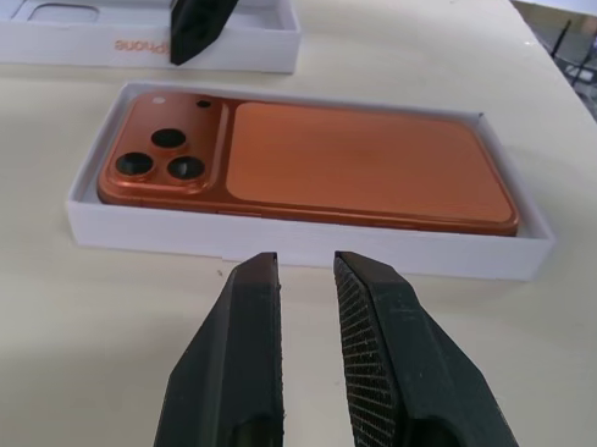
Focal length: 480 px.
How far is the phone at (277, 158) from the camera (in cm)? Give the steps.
Actual size ~ 16.3 cm
Opposite edges: (114, 145), (501, 178)
Size in pixels = sqrt((501 - 114)**2 + (178 - 145)**2) = 388 px
Depth = focal length * actual size / size in pixels = 480 * 16.3 / 388 = 20.2 cm
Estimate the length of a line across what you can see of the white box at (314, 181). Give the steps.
Actual size ~ 18.4 cm
Opposite edges: (84, 162), (533, 200)
Size in pixels = sqrt((533 - 84)**2 + (200 - 162)**2) = 451 px
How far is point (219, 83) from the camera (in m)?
0.280
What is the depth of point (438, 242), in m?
0.176
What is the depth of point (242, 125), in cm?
21.2
